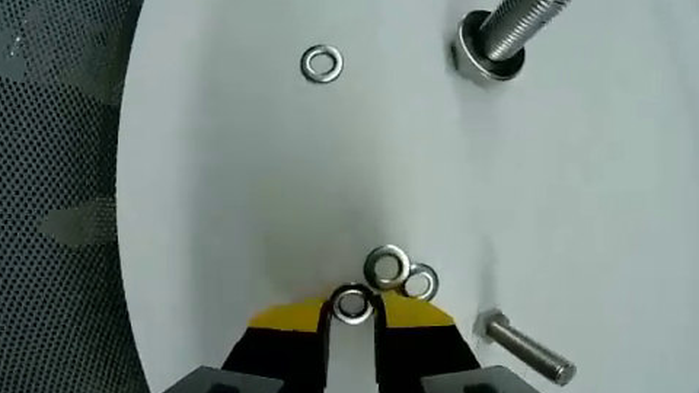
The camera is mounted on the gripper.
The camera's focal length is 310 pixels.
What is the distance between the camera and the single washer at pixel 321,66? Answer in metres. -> 0.140
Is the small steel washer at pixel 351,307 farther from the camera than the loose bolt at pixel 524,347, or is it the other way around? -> small steel washer
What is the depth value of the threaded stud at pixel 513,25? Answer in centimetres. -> 10.1
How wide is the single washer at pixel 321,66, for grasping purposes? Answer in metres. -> 0.020
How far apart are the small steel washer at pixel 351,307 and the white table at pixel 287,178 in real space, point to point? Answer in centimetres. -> 6.4
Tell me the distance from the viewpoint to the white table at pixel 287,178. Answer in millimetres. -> 133
